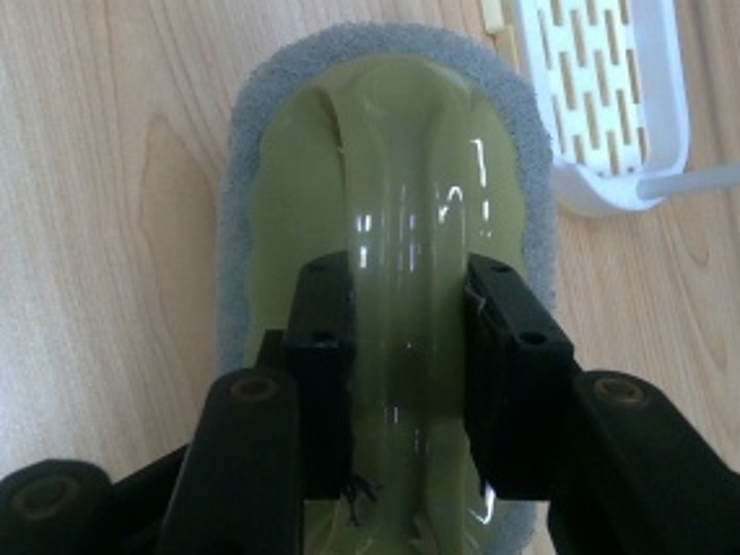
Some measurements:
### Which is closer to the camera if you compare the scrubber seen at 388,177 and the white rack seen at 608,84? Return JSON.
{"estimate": "scrubber"}

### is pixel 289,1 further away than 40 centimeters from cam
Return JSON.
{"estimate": false}

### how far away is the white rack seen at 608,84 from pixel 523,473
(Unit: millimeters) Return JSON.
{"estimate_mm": 193}

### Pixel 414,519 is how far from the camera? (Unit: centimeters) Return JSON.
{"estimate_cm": 9}

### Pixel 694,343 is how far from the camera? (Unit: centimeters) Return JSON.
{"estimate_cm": 27}

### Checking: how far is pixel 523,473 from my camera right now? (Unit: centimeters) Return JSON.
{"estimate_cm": 8}

